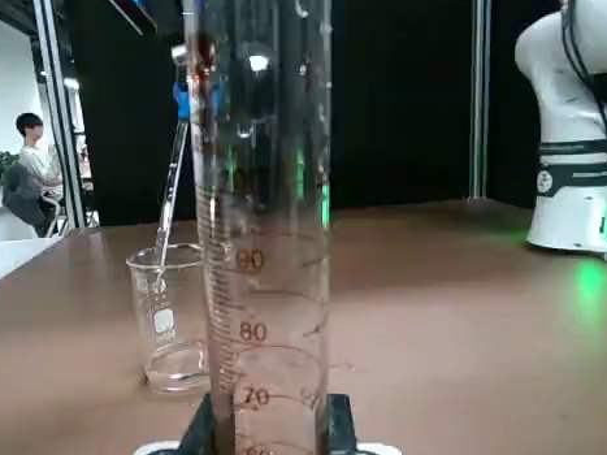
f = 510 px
**What's the camera depth reading for the spot at pixel (190, 330) in centimeters? Number only.**
46.4

**From the camera, how far is the cylinder in centimeters? Number only.**
10.4

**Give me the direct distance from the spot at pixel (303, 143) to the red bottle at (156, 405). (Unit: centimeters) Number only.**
not in the image

**What's the z-distance of the spot at pixel (540, 70) from the camera in centimeters? Number only.**
85.5

